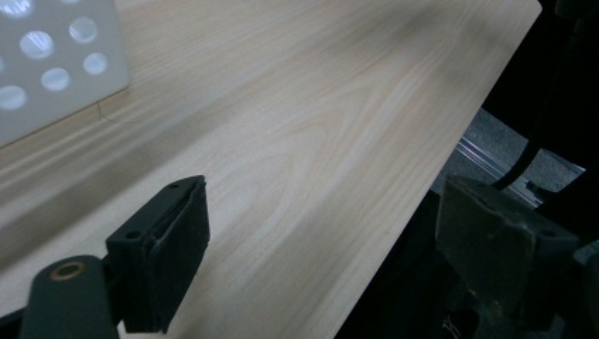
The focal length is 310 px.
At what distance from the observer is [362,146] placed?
163 millimetres

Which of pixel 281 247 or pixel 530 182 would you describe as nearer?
pixel 281 247

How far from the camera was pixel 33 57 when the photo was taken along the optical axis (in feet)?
0.326

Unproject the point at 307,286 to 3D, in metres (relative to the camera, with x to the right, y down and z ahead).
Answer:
(0.003, 0.045, 0.118)

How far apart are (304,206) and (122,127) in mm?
86

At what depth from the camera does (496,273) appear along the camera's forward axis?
0.230 ft

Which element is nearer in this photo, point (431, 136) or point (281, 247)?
point (281, 247)

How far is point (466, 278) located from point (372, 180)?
0.253 feet

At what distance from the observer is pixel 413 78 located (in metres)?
0.207

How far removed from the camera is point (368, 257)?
0.131 meters

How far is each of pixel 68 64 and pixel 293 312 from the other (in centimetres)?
12.2

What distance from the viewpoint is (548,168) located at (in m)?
1.150

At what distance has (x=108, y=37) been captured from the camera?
0.378 feet

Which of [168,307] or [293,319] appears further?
[293,319]

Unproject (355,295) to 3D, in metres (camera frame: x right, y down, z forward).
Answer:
(0.022, 0.050, 0.121)

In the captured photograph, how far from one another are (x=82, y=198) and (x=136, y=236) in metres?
0.072

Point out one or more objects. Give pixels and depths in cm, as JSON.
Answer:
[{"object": "basket", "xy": [54, 67], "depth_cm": 10.7}]

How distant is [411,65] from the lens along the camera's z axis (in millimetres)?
215
